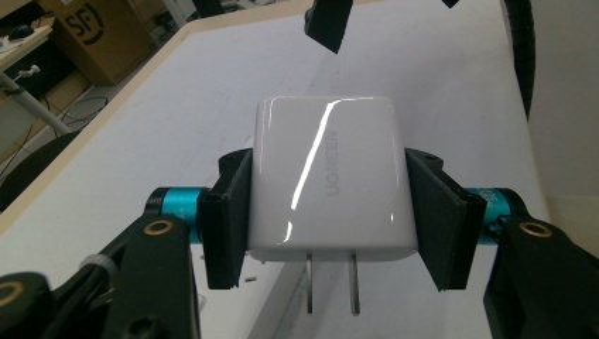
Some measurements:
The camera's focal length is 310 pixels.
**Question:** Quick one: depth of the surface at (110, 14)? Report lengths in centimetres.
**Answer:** about 215.3 cm

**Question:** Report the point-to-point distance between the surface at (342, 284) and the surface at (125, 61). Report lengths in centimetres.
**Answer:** about 263.7 cm

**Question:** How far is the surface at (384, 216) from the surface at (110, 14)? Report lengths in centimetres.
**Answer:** about 271.9 cm

